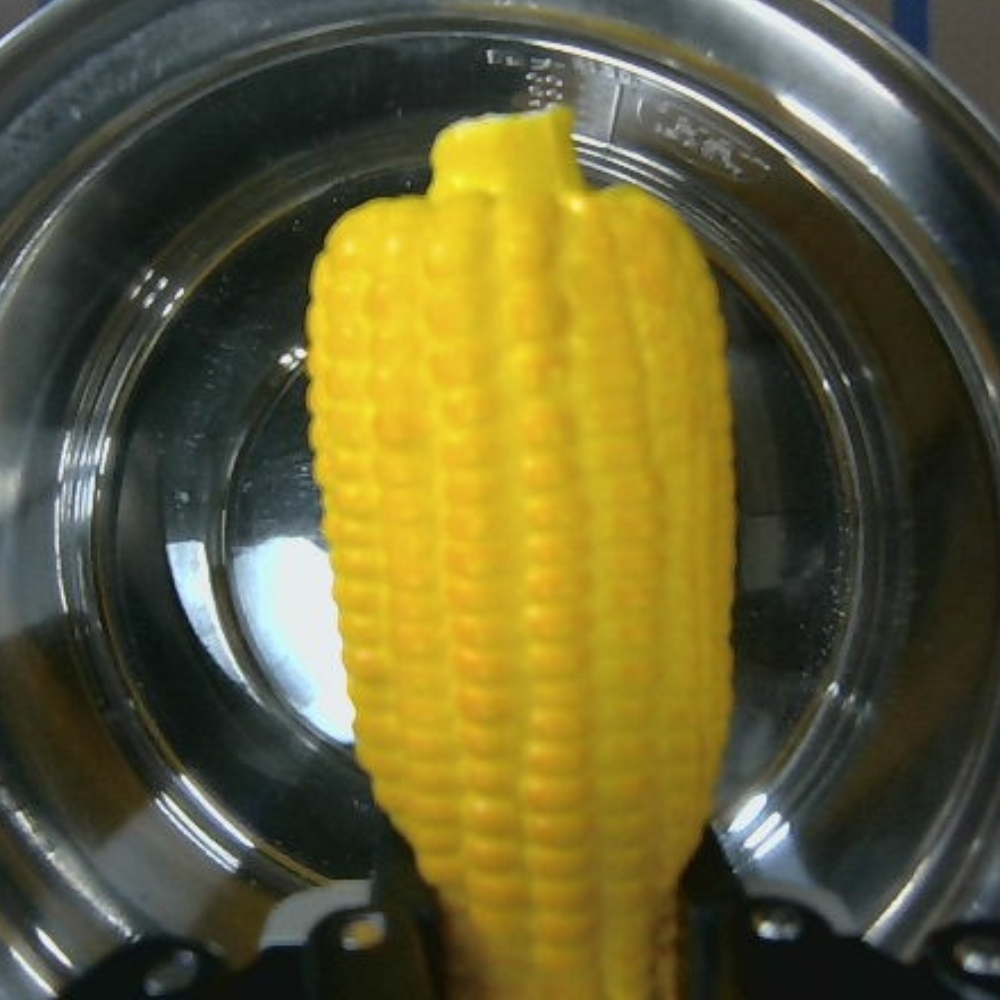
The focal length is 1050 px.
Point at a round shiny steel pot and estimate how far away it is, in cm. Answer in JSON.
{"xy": [26, 472], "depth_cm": 23.8}
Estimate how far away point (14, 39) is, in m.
0.180
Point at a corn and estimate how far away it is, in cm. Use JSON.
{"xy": [518, 377], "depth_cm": 12.4}
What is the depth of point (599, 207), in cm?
12.7
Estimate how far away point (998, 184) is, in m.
0.166
